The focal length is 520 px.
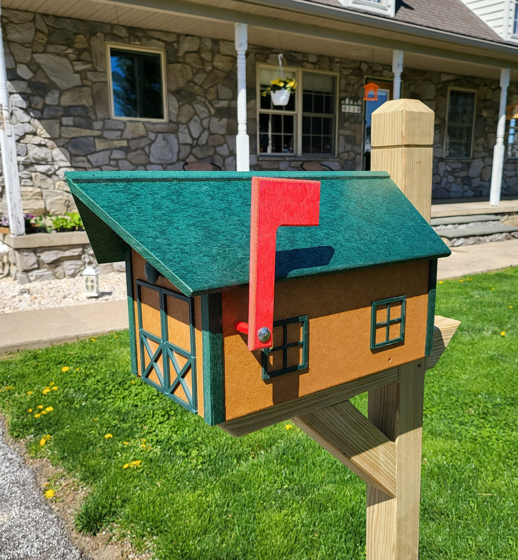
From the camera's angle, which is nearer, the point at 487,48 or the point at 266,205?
the point at 266,205

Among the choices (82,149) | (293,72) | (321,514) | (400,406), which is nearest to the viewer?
(400,406)

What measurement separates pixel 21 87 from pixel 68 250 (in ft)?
8.11

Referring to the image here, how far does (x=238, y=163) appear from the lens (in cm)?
777

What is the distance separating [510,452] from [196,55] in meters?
7.85

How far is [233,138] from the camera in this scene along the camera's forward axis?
9.28 meters

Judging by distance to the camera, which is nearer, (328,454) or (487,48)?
(328,454)

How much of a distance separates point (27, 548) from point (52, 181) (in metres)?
6.45

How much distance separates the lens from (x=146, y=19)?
7789mm

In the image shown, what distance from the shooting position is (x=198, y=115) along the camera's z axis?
29.1 ft

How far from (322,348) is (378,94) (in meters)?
11.5

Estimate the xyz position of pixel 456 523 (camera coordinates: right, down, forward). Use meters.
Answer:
(0.90, 1.12, 2.39)

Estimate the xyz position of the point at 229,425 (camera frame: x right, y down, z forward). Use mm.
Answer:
(-59, 290, 1045)

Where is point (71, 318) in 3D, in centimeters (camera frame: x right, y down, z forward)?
(-188, 38, 522)

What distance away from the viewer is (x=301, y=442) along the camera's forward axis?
304cm

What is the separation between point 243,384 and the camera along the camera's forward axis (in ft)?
3.34

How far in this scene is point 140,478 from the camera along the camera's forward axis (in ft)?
8.84

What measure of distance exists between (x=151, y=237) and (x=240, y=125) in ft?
23.4

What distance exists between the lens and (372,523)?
1.65 m

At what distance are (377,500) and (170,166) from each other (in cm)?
778

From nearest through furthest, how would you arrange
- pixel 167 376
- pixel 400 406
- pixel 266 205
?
pixel 266 205, pixel 167 376, pixel 400 406

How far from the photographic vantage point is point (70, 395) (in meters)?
3.52

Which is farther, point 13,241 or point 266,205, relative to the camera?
point 13,241
